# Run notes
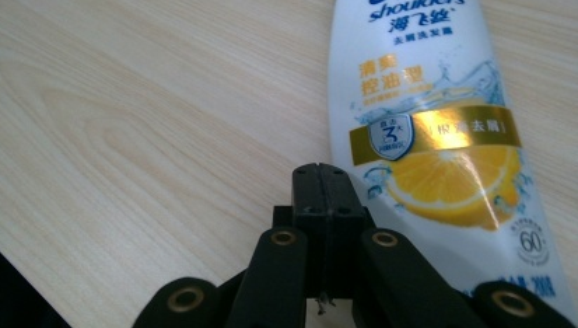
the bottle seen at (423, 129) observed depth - 4.2 in
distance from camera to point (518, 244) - 3.6 in
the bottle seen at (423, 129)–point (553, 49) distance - 3.2 in
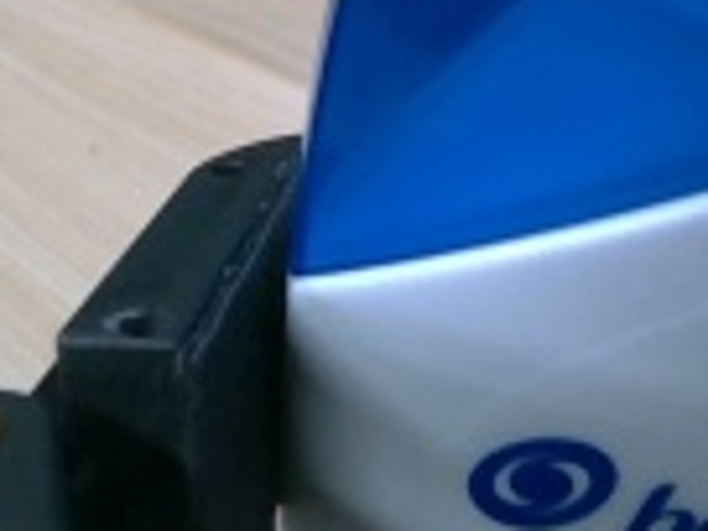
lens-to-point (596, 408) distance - 2.7 in
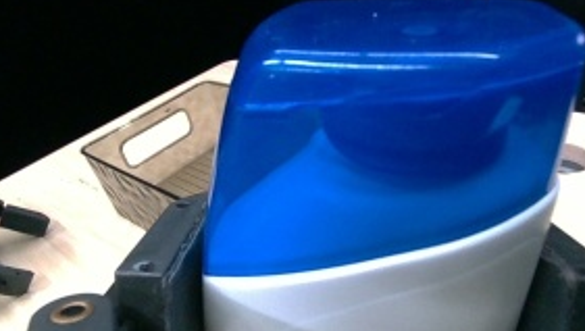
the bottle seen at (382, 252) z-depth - 2.4 in
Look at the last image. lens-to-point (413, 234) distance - 2.4 in
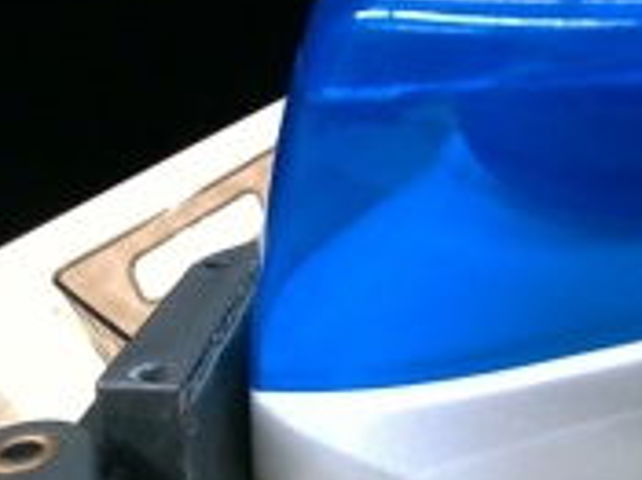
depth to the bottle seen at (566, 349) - 2.4 in
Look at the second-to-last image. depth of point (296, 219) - 2.5 in
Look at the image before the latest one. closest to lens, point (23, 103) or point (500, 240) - Point (500, 240)
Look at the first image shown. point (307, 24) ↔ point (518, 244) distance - 5.1 in
